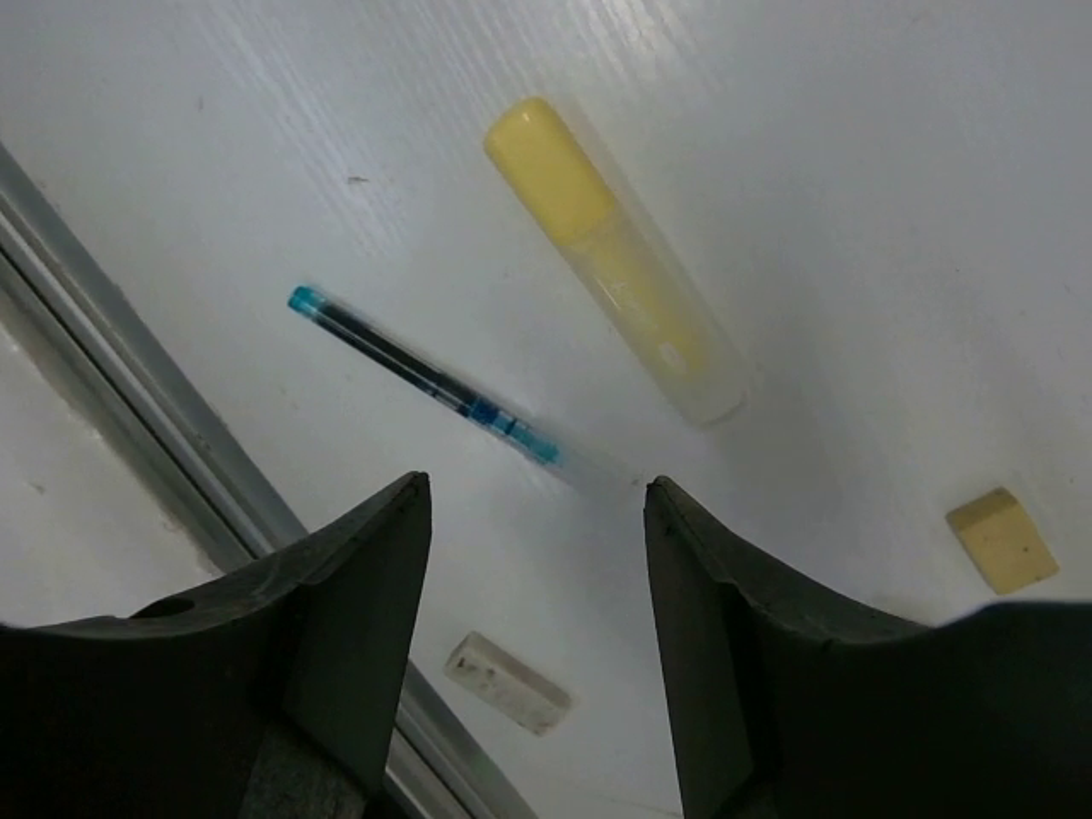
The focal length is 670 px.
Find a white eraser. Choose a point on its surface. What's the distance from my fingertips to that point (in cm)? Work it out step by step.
Where the fingertips would meet: at (534, 490), depth ≈ 14.9 cm
White eraser: at (480, 664), depth ≈ 28.6 cm
Forward = object depth − fingertip depth = 28.6 − 14.9 = 13.7 cm
Right of the fingertips ≈ -2.9 cm
Down from the fingertips ≈ 9.2 cm
Total distance = √(forward² + right² + down²) = √(13.7² + (-2.9)² + 9.2²) = 16.8 cm
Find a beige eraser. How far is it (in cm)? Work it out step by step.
Pixel: (995, 529)
Opposite edges: (977, 500), (1026, 584)
Size in pixels = √((1026 − 977)² + (584 − 500)²) = 97 px
Real size ≈ 3.4 cm
Distance = focal length × real size / size in pixels = 670 × 3.4 / 97 = 23.5 cm
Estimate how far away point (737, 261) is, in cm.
21.8
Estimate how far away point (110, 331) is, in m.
0.264
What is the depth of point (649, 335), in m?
0.218
